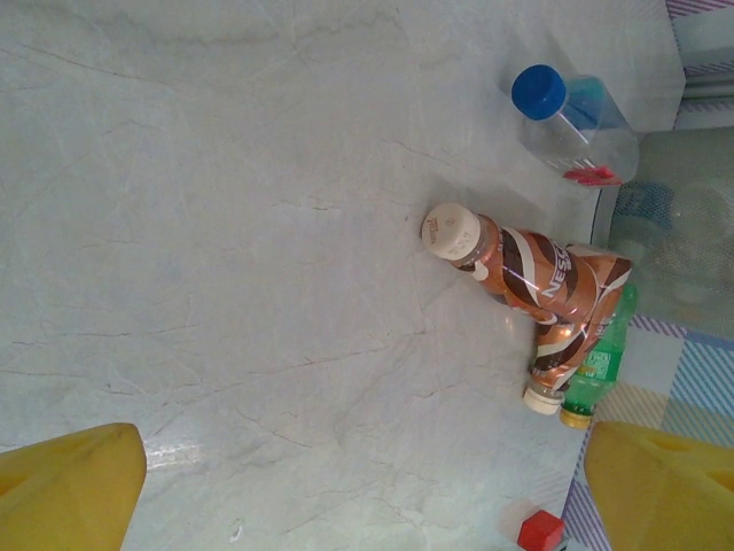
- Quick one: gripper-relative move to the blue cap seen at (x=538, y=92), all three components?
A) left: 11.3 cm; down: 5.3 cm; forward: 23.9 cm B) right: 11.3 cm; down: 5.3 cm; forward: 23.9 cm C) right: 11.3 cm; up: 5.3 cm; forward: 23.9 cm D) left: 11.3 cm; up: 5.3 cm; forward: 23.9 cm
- C
